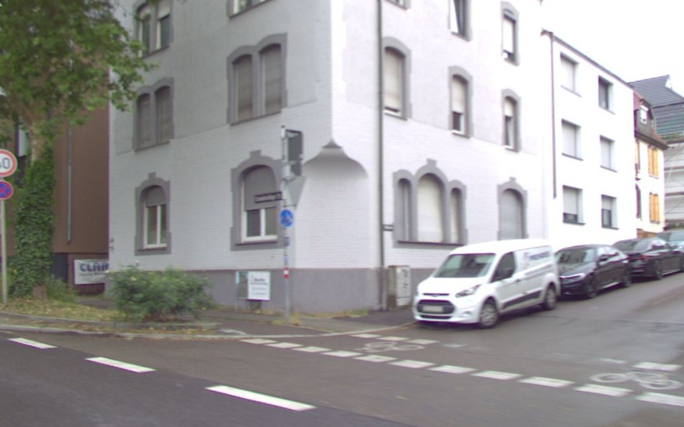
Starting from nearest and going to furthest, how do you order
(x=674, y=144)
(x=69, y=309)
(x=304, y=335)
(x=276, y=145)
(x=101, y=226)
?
(x=304, y=335) → (x=69, y=309) → (x=276, y=145) → (x=101, y=226) → (x=674, y=144)

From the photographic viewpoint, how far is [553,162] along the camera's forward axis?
24.7m

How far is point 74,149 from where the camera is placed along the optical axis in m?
26.6

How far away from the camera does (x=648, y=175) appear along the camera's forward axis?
41887 mm

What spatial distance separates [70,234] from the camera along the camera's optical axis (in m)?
26.3

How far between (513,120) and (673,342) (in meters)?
13.8

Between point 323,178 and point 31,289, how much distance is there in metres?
7.66

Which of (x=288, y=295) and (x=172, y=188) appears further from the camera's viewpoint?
(x=172, y=188)

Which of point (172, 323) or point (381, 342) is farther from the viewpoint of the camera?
point (172, 323)

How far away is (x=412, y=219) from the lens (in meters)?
18.0

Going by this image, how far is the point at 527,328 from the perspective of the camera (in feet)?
43.7

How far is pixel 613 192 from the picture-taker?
96.9ft

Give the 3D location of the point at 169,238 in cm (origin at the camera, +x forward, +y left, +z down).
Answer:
(2061, 565, 80)

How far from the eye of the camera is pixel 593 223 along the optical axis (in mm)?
27428

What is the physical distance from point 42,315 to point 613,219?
84.6 ft

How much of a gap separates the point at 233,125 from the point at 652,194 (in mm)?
34451

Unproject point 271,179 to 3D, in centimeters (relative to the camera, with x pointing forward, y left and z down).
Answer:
(1760, 197, -93)

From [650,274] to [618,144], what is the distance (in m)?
11.5

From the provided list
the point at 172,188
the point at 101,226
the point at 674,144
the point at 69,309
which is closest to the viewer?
the point at 69,309

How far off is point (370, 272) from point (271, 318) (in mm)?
2812

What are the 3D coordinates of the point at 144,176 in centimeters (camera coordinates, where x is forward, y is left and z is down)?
(2191, 687, -123)

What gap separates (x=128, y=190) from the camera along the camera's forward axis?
2260 centimetres

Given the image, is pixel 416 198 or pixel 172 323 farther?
pixel 416 198
